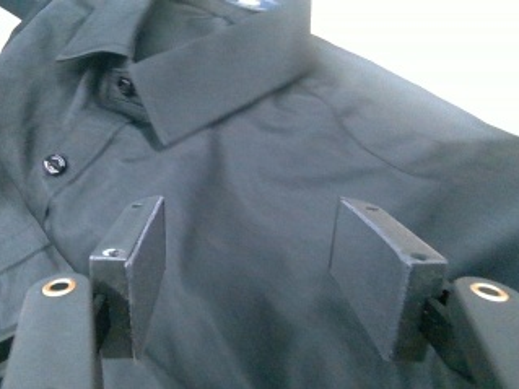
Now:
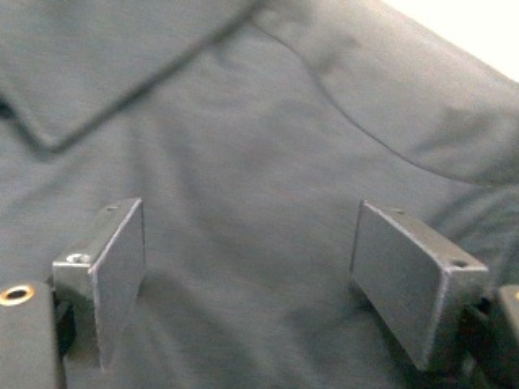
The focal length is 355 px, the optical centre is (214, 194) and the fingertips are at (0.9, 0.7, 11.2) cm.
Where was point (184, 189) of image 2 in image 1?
[235, 189]
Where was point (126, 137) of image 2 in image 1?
[208, 145]
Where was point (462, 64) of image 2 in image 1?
[452, 113]
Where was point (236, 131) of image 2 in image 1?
[279, 147]
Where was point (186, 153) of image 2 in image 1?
[243, 161]
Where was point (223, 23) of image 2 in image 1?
[281, 83]
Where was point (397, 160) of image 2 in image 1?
[397, 172]
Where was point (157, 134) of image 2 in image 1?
[227, 145]
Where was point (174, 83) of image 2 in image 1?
[245, 116]
